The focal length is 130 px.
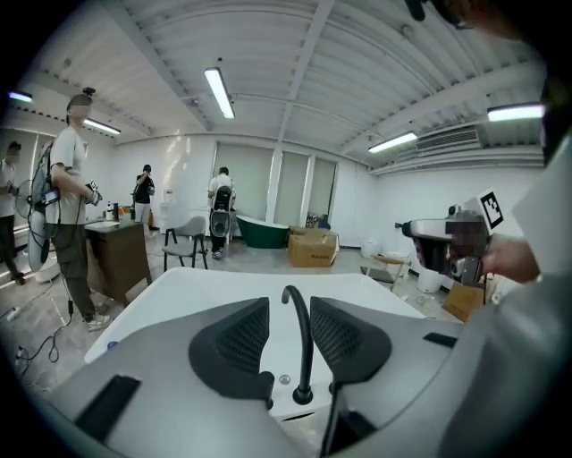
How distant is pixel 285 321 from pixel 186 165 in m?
4.309

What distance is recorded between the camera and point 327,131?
8.829 ft

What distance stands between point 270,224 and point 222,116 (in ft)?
9.517

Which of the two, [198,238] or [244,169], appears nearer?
[198,238]

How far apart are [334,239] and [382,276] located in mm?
1181

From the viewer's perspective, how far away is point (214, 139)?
2979mm

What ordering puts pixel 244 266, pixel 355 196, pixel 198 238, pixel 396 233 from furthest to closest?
pixel 355 196
pixel 396 233
pixel 244 266
pixel 198 238

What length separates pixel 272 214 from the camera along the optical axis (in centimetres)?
367.5

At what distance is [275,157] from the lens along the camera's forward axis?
3.422 metres

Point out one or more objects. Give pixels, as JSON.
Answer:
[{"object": "spout", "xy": [307, 336]}]

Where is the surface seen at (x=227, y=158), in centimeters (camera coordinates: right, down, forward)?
(-176.1, -200.9, 326.2)

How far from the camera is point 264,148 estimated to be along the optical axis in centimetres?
338.3

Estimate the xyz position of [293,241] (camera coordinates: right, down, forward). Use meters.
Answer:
(0.043, 0.200, 2.575)

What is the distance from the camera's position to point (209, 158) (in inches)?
120.79

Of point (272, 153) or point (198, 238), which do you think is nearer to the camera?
point (198, 238)

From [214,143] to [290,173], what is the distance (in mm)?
2278

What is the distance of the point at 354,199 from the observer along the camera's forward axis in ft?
13.041

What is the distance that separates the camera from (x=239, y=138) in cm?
311.0
